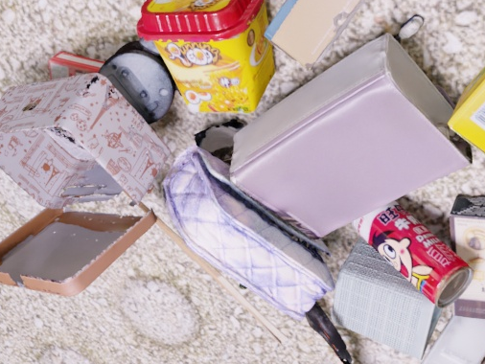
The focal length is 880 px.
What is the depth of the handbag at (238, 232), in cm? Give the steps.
Opposite edges: (169, 169), (313, 307)
Real size ≈ 20.8 cm
Apparent size = √((313 − 169)² + (307 − 169)²) = 199 px
Distance = focal length × real size ÷ apparent size = 880 × 20.8 ÷ 199 = 92.0 cm
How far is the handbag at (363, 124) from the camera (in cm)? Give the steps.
Opposite edges: (263, 205), (438, 88)
Real size ≈ 20.8 cm
Apparent size = √((438 − 263)² + (205 − 88)²) = 211 px
Distance = focal length × real size ÷ apparent size = 880 × 20.8 ÷ 211 = 86.7 cm
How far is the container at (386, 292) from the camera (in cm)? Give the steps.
Opposite edges: (337, 278), (437, 322)
Real size ≈ 12.1 cm
Apparent size = √((437 − 337)² + (322 − 278)²) = 109 px
Distance = focal length × real size ÷ apparent size = 880 × 12.1 ÷ 109 = 97.7 cm
